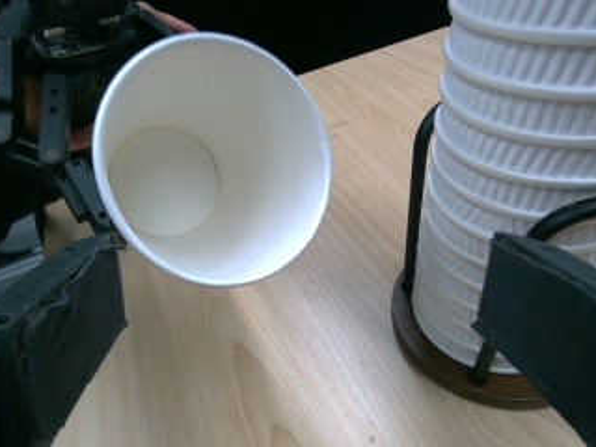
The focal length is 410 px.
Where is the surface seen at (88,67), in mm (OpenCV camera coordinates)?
(-104, -77, 192)

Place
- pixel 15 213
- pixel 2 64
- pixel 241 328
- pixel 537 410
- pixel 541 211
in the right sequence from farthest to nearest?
pixel 15 213
pixel 241 328
pixel 537 410
pixel 2 64
pixel 541 211

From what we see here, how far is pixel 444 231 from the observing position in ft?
0.589

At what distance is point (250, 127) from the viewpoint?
0.524 feet

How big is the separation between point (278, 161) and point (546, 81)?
88 mm

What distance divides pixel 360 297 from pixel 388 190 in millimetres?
113

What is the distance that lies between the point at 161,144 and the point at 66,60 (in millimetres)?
66

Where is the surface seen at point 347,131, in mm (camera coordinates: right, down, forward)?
(50, -96, 427)

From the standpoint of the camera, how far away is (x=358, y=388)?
22.5cm

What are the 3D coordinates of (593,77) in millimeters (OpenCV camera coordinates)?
(77, -38, 112)

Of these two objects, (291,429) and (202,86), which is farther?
(291,429)

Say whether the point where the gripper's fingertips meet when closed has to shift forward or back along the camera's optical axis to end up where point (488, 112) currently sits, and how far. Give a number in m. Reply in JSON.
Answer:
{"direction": "forward", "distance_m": 0.021}

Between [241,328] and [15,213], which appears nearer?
[241,328]

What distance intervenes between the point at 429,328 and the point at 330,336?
0.059 meters

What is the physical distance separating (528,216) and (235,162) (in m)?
0.113

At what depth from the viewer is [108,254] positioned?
8.1cm

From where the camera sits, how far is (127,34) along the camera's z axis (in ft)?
0.658

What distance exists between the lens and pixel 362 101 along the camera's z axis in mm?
470

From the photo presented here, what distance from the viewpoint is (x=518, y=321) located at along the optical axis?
84 millimetres

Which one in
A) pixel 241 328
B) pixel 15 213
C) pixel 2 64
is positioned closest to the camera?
pixel 2 64

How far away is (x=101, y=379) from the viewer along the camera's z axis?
24.3 centimetres

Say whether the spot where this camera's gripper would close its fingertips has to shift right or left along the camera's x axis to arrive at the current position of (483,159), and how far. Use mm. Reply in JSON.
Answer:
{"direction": "right", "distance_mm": 63}

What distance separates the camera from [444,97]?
0.154 metres

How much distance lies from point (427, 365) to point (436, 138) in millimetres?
122

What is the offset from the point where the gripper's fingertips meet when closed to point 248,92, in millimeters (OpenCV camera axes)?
(-18, -54, 33)

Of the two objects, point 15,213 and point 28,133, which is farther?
point 15,213

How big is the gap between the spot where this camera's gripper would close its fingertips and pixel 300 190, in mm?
42
